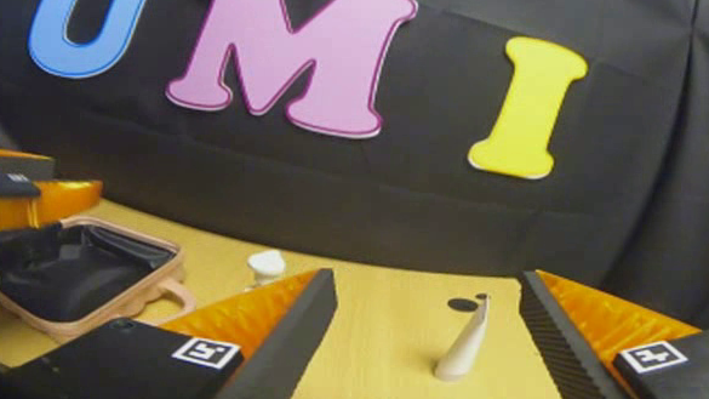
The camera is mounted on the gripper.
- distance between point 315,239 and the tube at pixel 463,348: 353 millimeters
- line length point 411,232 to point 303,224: 185 millimeters
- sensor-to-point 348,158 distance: 610 millimeters
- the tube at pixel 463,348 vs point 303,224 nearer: the tube at pixel 463,348
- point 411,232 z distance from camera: 655 millimeters
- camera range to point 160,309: 428 millimeters
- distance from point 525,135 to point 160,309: 625 millimeters
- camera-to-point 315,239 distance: 674 millimeters
